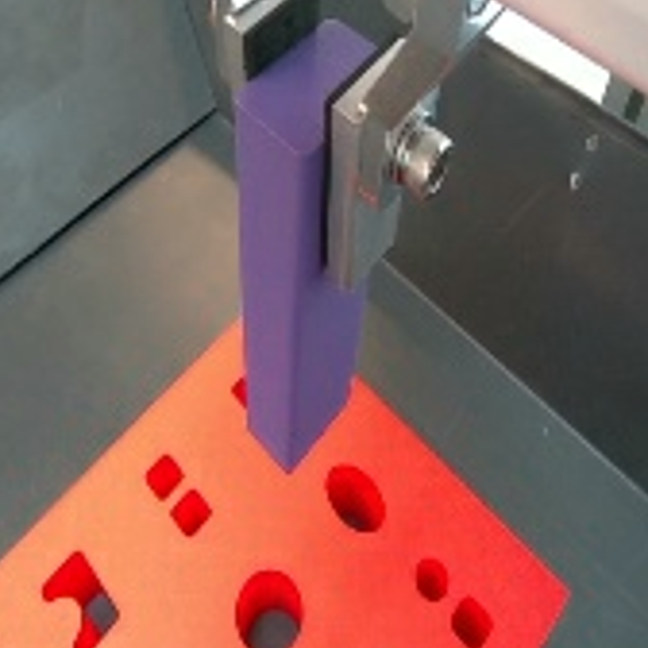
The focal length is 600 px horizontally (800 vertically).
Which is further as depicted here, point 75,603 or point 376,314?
point 376,314

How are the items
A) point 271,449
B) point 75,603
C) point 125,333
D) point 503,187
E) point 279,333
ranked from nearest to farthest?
point 279,333
point 271,449
point 75,603
point 503,187
point 125,333

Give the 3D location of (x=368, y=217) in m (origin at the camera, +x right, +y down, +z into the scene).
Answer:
(0.010, -0.018, 0.135)

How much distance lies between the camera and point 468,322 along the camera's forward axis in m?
0.46

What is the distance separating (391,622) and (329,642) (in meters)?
0.03

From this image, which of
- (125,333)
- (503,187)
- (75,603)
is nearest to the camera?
(75,603)

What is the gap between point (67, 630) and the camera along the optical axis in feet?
0.99

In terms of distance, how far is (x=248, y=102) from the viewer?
12.6cm

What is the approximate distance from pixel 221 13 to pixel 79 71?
434mm

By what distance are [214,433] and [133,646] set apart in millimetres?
100

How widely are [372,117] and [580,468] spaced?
35.3 centimetres

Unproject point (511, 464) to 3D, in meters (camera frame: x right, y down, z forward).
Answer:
(0.125, 0.071, 0.410)

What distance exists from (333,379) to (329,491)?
0.18 meters

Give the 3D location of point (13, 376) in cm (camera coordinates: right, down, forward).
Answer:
(-23.1, 2.9, 43.2)

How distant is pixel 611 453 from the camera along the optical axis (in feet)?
1.35

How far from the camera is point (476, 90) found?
40.1 centimetres

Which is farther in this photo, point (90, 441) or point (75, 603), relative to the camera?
point (90, 441)

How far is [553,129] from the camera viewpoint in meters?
0.38

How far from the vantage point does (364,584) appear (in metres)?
0.32

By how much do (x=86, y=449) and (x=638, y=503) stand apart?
0.37 metres

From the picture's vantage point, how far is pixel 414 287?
480mm

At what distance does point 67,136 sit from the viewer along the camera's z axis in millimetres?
497

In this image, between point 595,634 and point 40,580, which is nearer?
point 40,580
